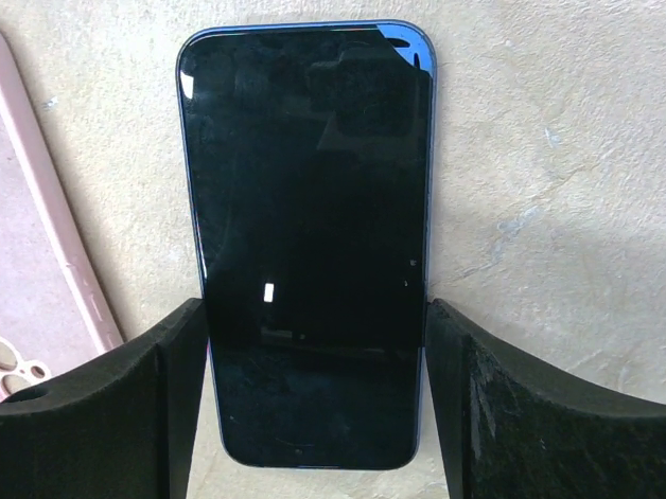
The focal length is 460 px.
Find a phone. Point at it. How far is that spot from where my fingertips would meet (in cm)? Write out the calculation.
Where the fingertips would meet: pixel (318, 309), depth ~ 15.0 cm
Phone: pixel (307, 95), depth ~ 12.6 cm
Ahead = object depth - fingertip depth = 12.6 - 15.0 = -2.4 cm
Right of the fingertips ~ -0.3 cm
Down from the fingertips ~ -6.1 cm
Total distance = sqrt(ahead**2 + right**2 + down**2) = sqrt((-2.4)**2 + (-0.3)**2 + (-6.1)**2) = 6.6 cm
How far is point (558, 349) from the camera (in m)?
0.15
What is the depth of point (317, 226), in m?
0.14
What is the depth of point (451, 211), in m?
0.14
